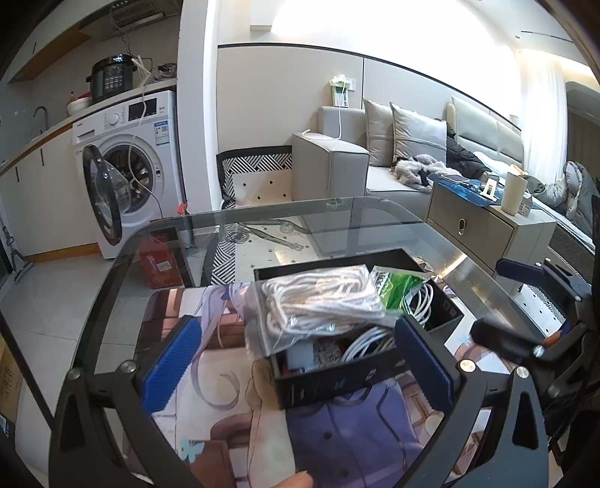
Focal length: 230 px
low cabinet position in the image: (484, 225)
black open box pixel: (338, 383)
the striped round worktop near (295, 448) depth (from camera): No striped round worktop in view
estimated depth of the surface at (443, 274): 33.5 cm
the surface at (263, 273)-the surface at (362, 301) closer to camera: The surface at (362, 301)
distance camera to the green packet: 20.8 cm
